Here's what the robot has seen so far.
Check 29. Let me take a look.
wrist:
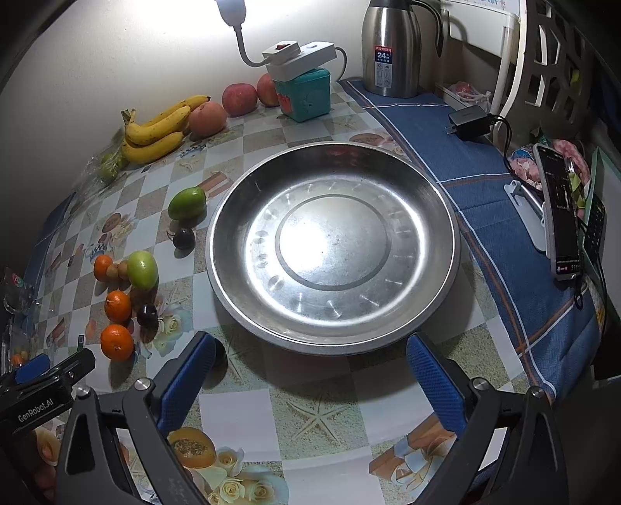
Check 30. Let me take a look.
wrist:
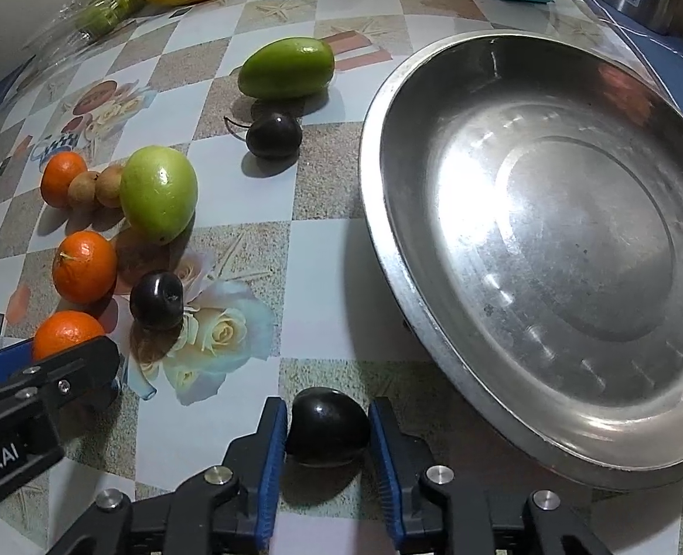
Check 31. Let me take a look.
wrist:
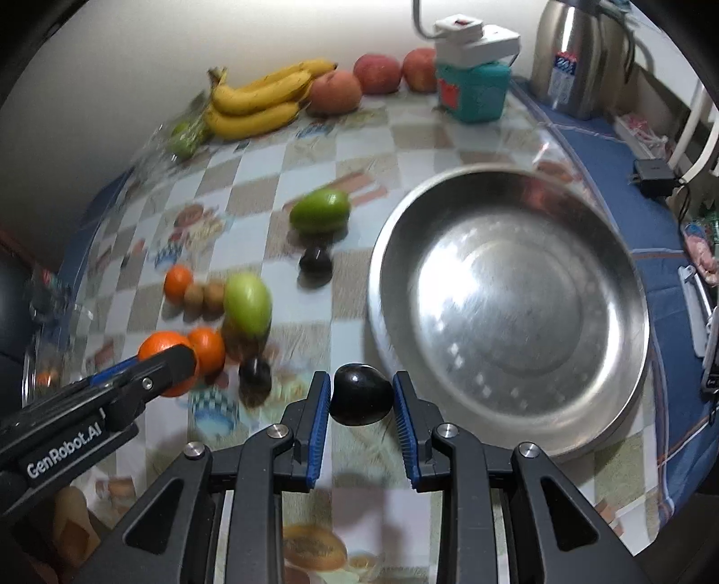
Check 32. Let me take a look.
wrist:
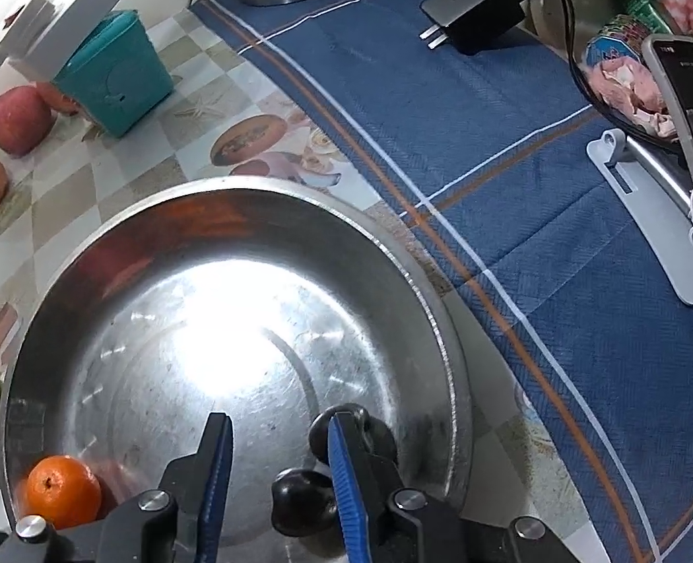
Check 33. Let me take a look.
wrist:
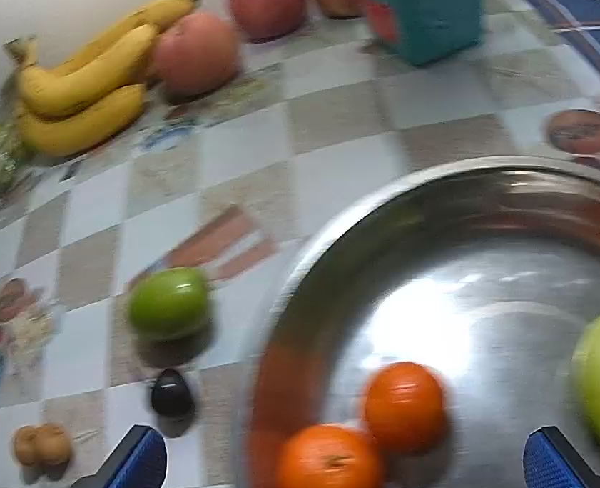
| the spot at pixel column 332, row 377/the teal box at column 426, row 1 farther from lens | the teal box at column 426, row 1 |
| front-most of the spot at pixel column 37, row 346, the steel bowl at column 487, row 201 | the steel bowl at column 487, row 201 |
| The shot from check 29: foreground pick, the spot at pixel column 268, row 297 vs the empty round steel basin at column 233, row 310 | the empty round steel basin at column 233, row 310 |
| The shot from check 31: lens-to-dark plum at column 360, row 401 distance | 109 millimetres |
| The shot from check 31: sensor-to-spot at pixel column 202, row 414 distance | 194 millimetres |
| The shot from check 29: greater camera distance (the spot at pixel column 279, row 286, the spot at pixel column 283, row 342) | the spot at pixel column 279, row 286 |
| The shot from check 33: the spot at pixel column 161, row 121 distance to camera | 353 millimetres |
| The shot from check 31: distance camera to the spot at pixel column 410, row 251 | 201 millimetres |
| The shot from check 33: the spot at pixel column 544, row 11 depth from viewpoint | 293 millimetres |
